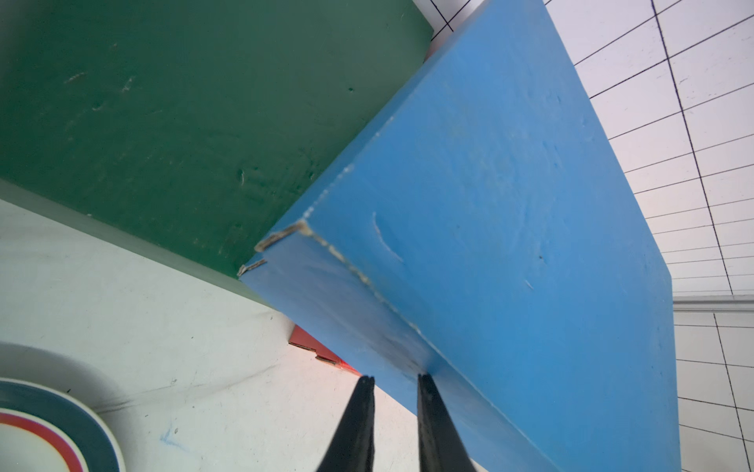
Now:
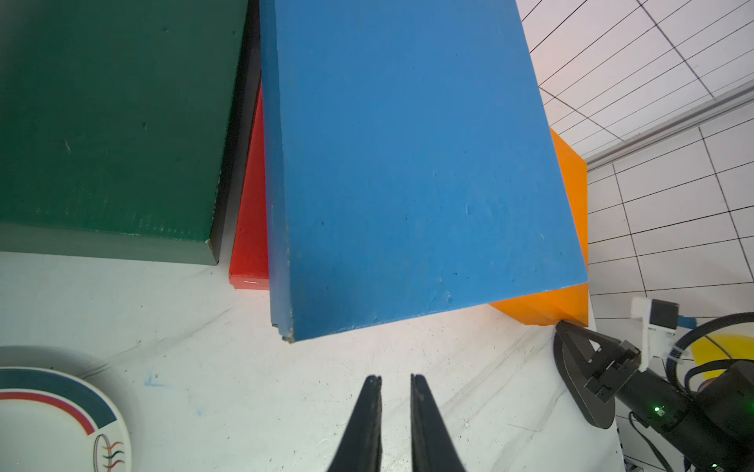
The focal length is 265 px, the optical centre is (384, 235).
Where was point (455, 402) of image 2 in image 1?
out of view
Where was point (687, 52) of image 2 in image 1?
[730, 254]
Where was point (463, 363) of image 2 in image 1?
out of view
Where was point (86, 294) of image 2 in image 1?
[142, 306]
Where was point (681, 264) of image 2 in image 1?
[681, 444]
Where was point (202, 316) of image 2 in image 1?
[246, 366]
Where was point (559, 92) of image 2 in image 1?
hidden
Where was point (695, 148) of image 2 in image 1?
[709, 333]
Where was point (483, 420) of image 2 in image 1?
out of view
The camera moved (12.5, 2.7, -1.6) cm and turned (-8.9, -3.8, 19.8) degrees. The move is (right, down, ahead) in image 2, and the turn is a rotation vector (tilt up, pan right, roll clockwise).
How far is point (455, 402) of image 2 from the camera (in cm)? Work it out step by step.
In image 1: out of view, so can't triangulate
Depth ~ 41.9 cm
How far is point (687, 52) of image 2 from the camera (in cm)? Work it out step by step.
In image 1: (730, 254)
Lens distortion: small, but non-square pixels can throw off triangulation
Depth ~ 45.4 cm
